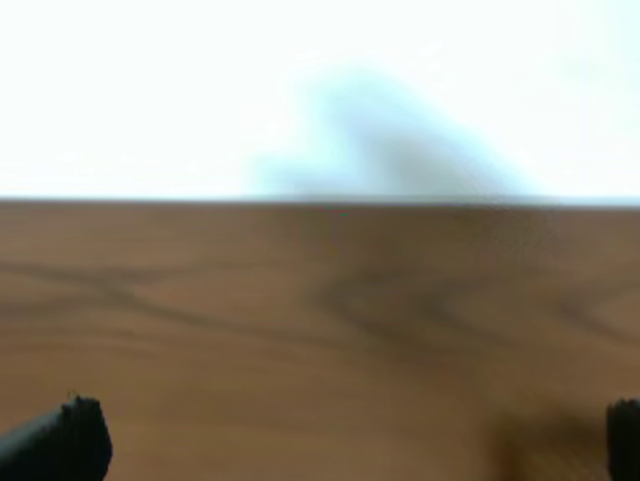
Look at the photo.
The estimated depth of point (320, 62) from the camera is 383 millimetres.
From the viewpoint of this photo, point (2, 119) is 478 millimetres away.
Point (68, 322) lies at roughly 488 millimetres from the camera.
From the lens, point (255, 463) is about 399 millimetres away.
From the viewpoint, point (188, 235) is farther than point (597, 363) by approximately 121 millimetres.
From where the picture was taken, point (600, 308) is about 422 millimetres away.
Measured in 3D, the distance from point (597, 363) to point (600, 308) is 47 millimetres.
